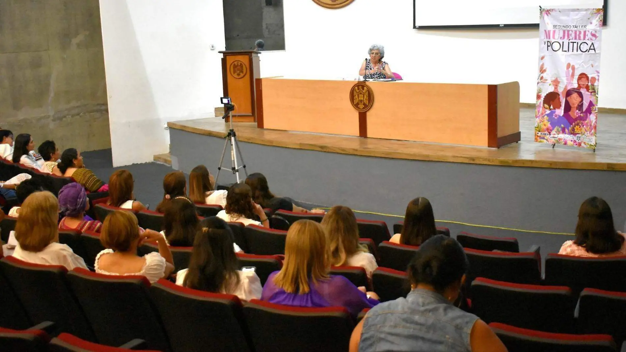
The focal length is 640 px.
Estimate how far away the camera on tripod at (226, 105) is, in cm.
690.6
